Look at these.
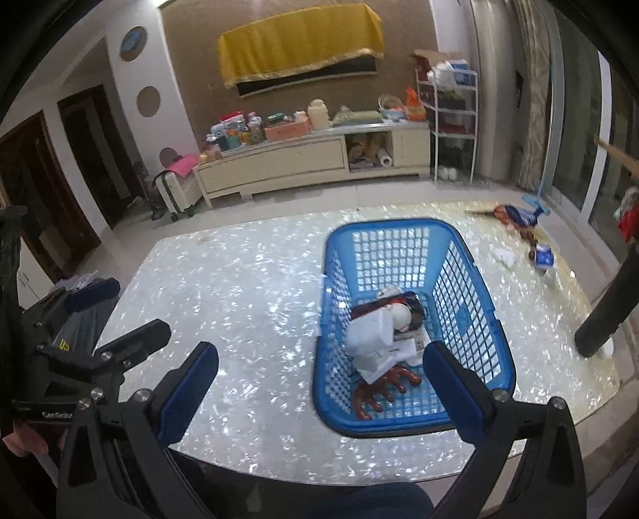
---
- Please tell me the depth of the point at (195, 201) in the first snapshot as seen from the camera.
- 1.88 meters.
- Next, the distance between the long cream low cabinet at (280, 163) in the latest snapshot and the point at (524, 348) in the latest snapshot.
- 1.69 meters.
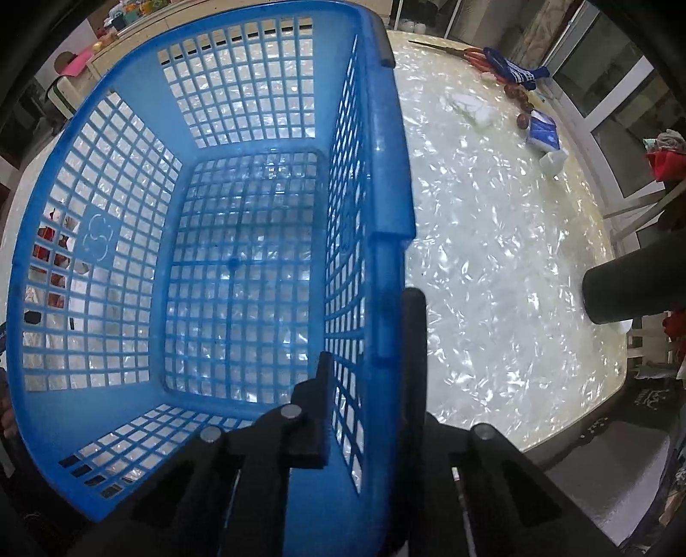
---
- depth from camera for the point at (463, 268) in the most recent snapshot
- 0.21 meters.
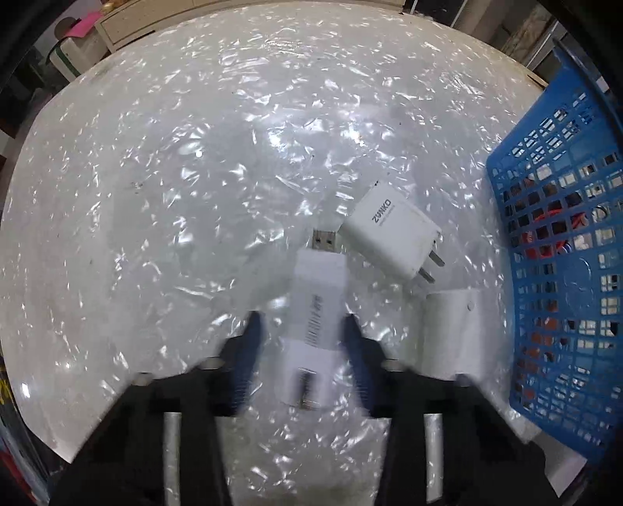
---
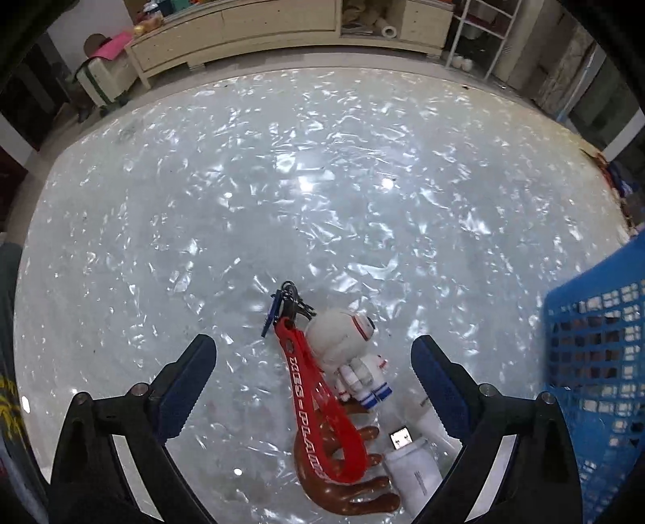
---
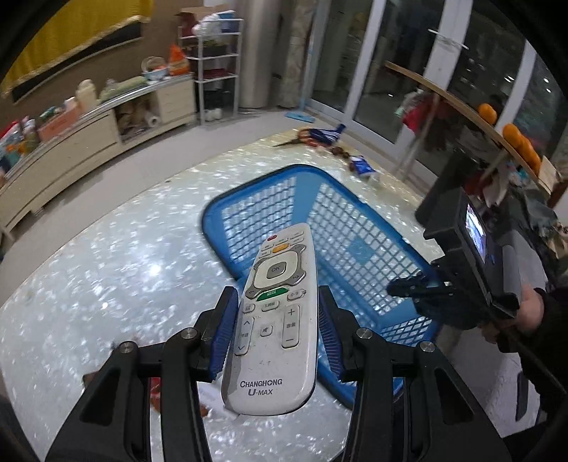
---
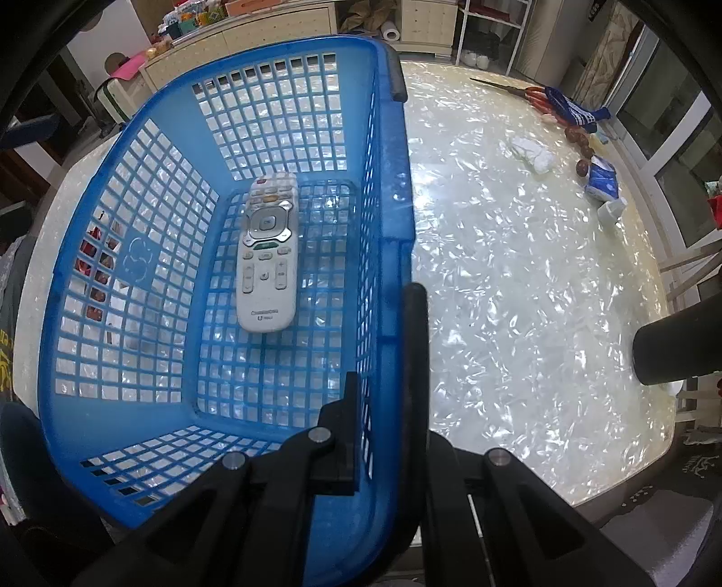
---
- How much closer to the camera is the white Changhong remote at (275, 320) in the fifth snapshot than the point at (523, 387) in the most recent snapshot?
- 0.10 meters.
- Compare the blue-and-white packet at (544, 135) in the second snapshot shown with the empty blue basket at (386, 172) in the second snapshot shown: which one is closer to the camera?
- The empty blue basket.
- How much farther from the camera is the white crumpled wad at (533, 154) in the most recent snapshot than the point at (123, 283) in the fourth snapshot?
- 0.09 meters.
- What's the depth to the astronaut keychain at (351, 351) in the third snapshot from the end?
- 0.11 meters.
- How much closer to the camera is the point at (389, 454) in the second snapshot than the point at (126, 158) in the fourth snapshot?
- 0.14 meters.
